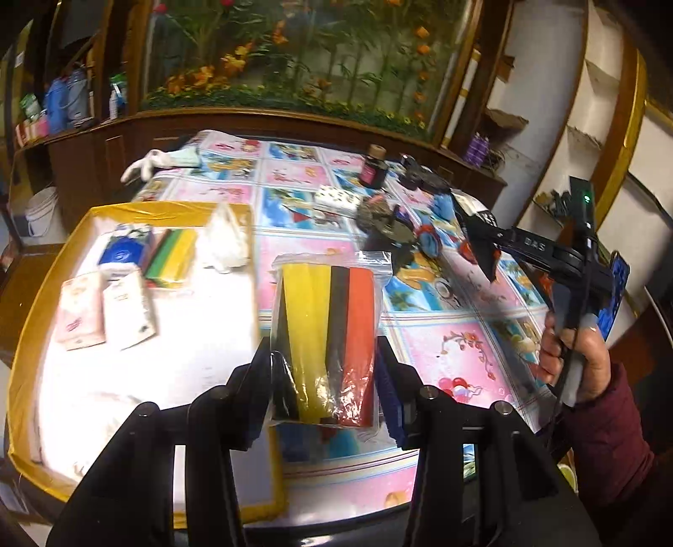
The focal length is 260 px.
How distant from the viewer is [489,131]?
126.7 centimetres

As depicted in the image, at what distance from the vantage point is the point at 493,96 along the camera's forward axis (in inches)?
48.99

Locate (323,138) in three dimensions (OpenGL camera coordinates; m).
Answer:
(-0.002, 0.735, -1.253)

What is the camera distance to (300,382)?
94mm

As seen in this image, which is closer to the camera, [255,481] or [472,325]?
[255,481]

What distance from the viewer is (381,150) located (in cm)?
48.1

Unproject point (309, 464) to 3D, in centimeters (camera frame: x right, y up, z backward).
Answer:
(-1.0, -13.8, -15.4)

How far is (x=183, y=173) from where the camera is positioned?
0.404 metres

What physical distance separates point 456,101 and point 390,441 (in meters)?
1.711

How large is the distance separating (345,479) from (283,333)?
0.138 metres

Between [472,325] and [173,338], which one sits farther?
[472,325]

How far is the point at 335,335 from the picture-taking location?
10.4cm

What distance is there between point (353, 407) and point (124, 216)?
33.8 centimetres

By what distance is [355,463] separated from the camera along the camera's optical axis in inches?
6.27

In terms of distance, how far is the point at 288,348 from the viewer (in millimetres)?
101

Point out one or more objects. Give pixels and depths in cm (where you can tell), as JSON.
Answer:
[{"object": "half-filled yellow tray", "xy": [175, 351], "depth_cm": 19.0}, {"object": "clear bag", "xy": [326, 341]}]

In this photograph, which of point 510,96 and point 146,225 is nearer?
point 146,225

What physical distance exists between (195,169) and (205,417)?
1.613 ft
